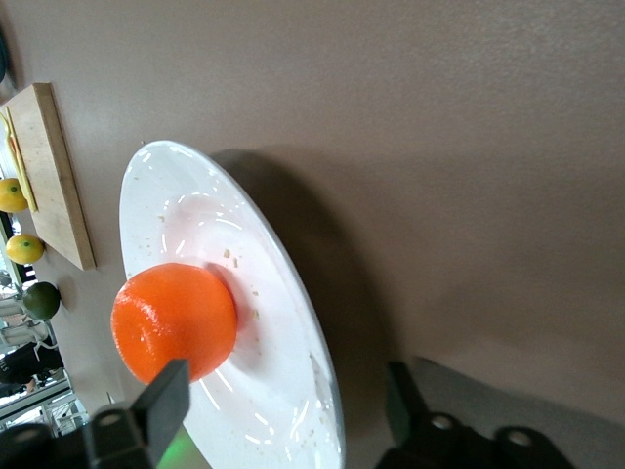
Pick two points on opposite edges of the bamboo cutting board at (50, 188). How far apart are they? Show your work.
Physical span ≈ 23.3 cm
Edge pixels: (25, 88), (68, 259)
Span in pixels = sqrt((68 - 25)^2 + (259 - 88)^2) = 176 px
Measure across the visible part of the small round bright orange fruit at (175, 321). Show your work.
Physical span ≈ 7.0 cm
Edge pixels: (111, 326), (236, 318)
Span in pixels = sqrt((236 - 111)^2 + (326 - 318)^2) = 125 px
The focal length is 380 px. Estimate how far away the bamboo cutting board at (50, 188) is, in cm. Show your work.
Depth = focal length * physical span / span in pixels = 380 * 23.3 / 176 = 50.3 cm
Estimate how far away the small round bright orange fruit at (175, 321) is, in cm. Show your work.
Depth = focal length * physical span / span in pixels = 380 * 7.0 / 125 = 21.3 cm
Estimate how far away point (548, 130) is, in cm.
9.6
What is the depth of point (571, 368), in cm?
10.7
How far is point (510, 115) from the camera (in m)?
0.10
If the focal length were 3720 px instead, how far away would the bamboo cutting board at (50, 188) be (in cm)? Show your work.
Depth = focal length * physical span / span in pixels = 3720 * 23.3 / 176 = 492.5 cm
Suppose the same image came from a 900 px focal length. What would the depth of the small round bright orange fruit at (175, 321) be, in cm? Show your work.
Depth = focal length * physical span / span in pixels = 900 * 7.0 / 125 = 50.4 cm
